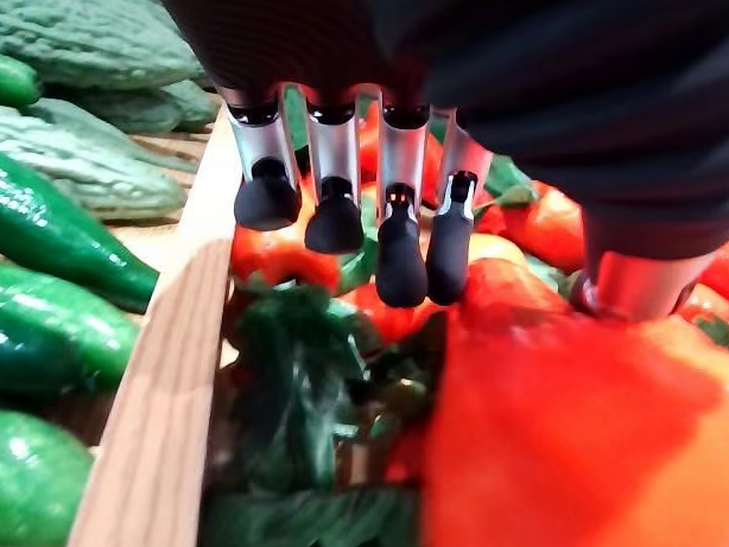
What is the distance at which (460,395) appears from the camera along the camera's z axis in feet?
0.28

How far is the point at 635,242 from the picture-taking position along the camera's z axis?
0.07 meters

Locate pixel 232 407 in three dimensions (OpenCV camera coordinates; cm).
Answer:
(-3.6, 3.6, 9.7)

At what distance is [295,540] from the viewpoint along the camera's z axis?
0.237 ft

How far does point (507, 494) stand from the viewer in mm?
63

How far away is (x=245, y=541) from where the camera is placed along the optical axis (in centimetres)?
7.1

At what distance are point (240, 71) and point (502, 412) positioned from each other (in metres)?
0.09

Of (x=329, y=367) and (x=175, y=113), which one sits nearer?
(x=329, y=367)

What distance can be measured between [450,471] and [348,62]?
86 mm

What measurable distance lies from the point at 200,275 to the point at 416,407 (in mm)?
74

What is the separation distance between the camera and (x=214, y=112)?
0.958 ft

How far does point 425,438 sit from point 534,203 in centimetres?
14.7

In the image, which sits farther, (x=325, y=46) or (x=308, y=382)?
(x=308, y=382)

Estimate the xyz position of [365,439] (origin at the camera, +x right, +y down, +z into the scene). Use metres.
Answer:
(0.000, 0.045, 0.096)

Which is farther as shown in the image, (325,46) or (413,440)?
(413,440)

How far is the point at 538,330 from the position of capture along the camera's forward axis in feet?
0.28

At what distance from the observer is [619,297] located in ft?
0.26

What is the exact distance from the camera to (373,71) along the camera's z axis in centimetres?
6.7

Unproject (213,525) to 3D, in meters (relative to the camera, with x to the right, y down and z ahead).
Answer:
(-0.031, 0.051, 0.072)

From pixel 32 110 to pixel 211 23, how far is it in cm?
18.3

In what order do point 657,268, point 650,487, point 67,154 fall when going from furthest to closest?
point 67,154, point 657,268, point 650,487

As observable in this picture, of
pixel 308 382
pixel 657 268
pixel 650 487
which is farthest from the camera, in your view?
pixel 308 382
